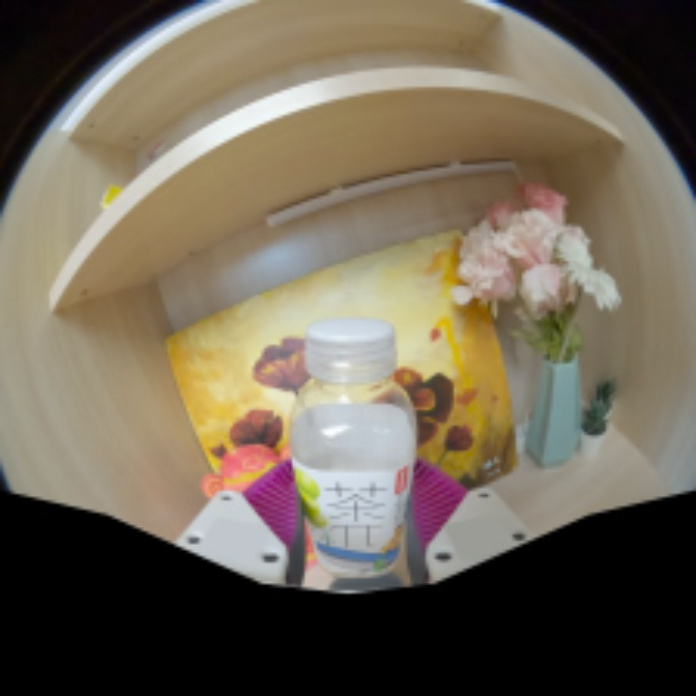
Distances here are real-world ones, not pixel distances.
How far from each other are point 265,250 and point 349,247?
0.13 m

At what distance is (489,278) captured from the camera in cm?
23.1

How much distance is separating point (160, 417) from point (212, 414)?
91mm

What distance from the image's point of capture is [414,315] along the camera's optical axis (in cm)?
35.0

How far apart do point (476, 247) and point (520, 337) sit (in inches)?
5.33

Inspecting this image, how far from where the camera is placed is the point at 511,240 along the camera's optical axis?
20.9 cm

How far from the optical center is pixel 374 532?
0.11 metres

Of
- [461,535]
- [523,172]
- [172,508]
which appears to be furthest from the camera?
[523,172]

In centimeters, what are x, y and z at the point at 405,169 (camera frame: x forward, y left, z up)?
(31.1, -7.8, 24.5)

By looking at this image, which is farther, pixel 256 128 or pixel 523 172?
pixel 523 172

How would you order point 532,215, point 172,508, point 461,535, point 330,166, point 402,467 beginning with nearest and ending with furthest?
point 461,535
point 402,467
point 532,215
point 330,166
point 172,508

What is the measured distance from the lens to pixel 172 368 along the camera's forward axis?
1.275ft

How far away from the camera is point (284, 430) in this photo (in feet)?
1.24

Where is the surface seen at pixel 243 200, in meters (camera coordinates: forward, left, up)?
(0.245, 0.113, 0.157)

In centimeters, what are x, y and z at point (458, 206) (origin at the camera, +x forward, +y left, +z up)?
(35.4, -16.8, 21.6)

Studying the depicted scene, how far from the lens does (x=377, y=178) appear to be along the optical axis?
1.044 ft

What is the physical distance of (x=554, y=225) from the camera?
0.589ft

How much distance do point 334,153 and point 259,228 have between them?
206 mm

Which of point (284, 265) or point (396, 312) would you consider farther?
point (284, 265)

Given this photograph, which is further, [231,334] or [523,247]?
[231,334]

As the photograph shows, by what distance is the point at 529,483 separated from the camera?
1.090ft

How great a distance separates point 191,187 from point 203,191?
0.062 ft

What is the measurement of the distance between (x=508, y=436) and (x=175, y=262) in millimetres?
591
